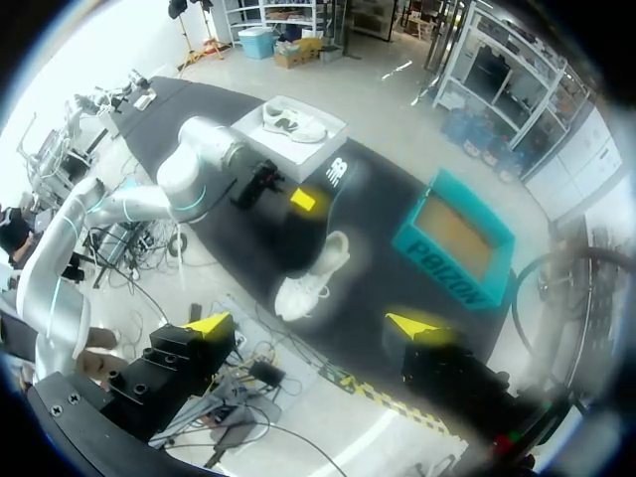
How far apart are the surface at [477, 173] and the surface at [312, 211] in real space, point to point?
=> 2.376 metres
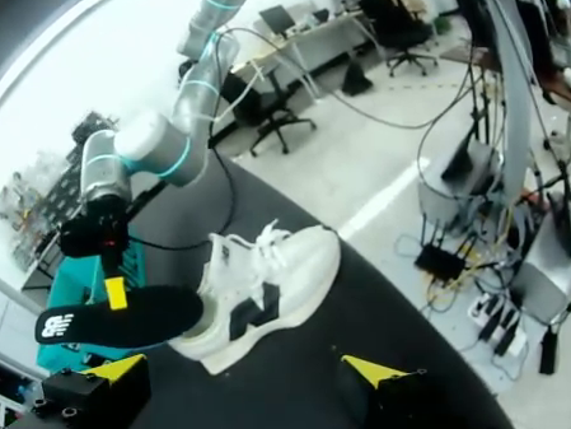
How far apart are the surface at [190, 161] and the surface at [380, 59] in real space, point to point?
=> 3.755 metres
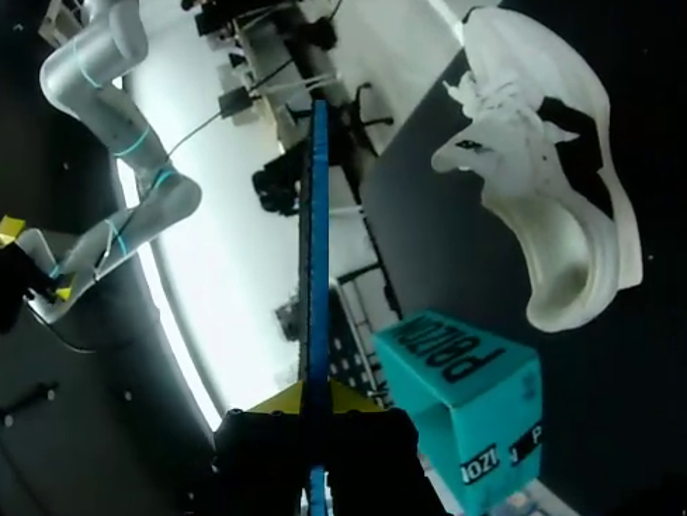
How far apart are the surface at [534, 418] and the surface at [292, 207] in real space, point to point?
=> 2.894 metres
